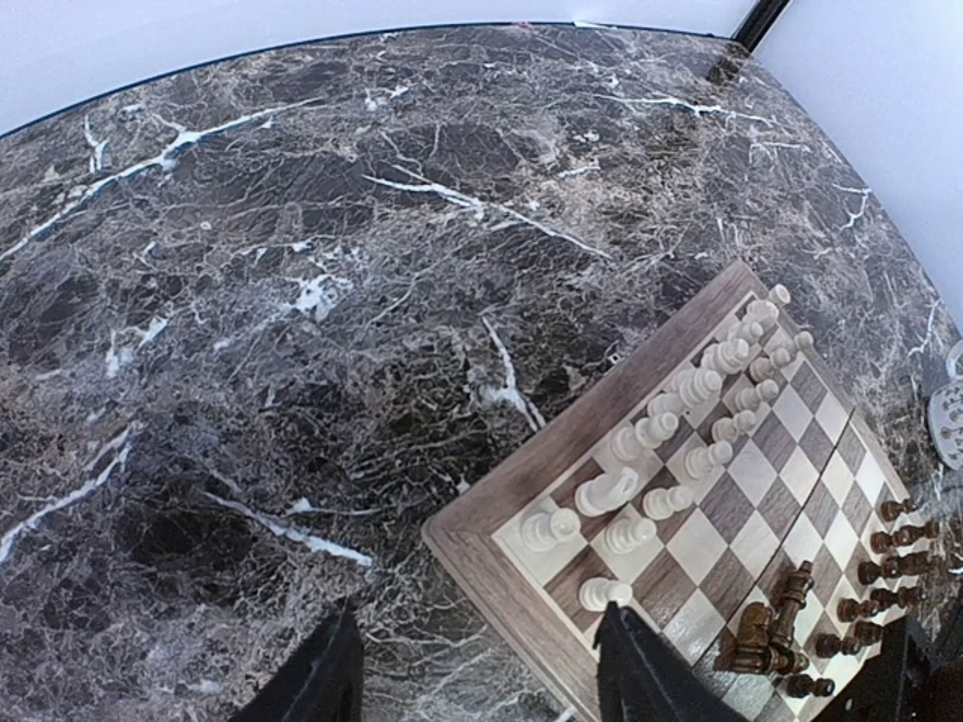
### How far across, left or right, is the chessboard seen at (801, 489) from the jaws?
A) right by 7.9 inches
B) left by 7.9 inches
A

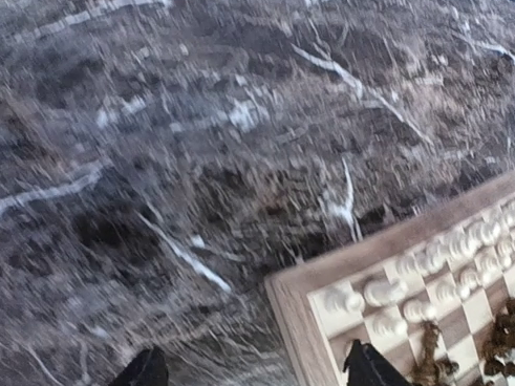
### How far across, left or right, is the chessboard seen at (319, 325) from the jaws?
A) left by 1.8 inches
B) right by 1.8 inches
B

